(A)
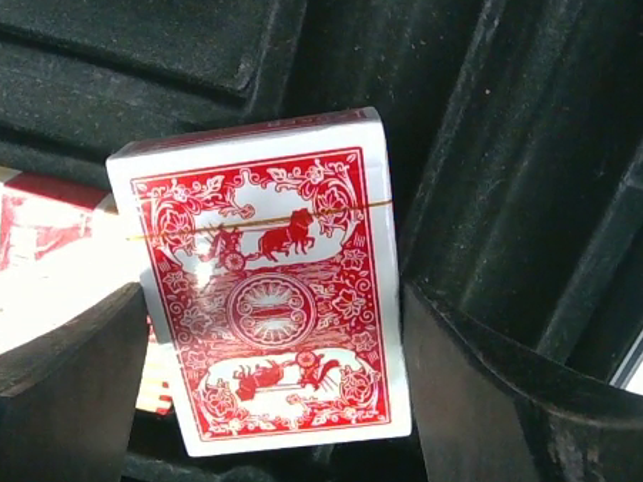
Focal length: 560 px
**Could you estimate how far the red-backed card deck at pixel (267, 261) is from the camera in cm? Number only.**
13.7

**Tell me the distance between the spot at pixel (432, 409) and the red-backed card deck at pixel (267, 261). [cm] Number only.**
5.1

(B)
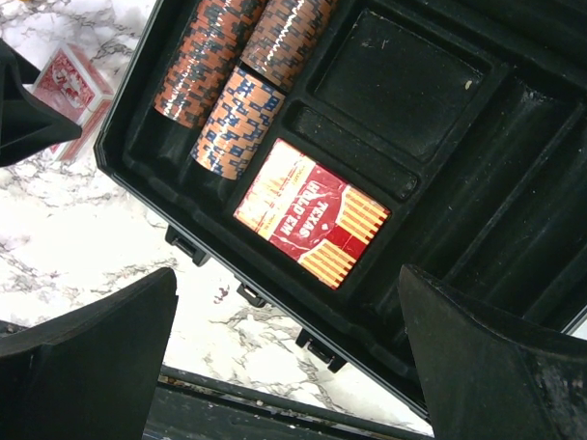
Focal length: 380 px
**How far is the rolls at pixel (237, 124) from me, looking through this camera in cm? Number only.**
24.7

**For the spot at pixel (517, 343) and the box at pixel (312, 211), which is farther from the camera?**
box at pixel (312, 211)

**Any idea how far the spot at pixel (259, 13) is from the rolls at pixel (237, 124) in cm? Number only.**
7.6

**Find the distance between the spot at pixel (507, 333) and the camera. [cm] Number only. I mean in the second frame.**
7.8

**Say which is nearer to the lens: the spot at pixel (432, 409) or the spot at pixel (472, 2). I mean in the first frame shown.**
spot at pixel (432, 409)

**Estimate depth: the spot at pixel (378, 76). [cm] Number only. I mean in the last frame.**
25.2

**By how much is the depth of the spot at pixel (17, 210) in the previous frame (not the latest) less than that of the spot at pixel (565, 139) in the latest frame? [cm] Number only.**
5.9

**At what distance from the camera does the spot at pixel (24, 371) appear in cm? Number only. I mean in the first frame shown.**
8.6

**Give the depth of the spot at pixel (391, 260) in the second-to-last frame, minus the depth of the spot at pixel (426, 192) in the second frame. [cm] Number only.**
-9.7

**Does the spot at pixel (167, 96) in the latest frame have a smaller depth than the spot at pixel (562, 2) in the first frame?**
Nope

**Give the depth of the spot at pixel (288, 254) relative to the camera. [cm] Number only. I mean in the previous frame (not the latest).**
13.7

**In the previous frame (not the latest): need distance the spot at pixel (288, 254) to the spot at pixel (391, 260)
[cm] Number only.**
2.5

